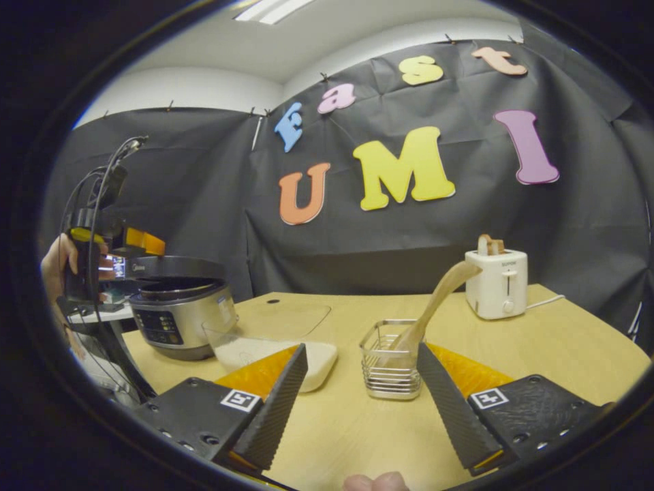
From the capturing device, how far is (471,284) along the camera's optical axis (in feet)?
1.568

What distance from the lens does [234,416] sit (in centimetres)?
5.2

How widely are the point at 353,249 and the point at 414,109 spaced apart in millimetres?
698

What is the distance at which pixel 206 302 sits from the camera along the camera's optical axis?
382 mm

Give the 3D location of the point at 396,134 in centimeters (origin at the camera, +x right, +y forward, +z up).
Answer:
(24.9, 73.7, 49.4)

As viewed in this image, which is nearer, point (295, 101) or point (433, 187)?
point (433, 187)

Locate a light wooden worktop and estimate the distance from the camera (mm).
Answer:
(537, 354), 184 mm

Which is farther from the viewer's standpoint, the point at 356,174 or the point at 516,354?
the point at 356,174

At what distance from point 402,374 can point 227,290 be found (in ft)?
1.346

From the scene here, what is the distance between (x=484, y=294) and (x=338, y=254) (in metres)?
0.596

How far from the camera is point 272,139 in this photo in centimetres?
130.4

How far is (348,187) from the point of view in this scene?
888mm

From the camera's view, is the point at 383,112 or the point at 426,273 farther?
the point at 383,112

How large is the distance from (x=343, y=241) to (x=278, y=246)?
0.408m

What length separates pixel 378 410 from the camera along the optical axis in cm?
19.2

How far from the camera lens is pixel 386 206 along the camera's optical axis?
2.523ft

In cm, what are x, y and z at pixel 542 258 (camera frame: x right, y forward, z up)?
(65.0, 44.2, -2.5)

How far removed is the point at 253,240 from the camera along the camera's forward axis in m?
1.315
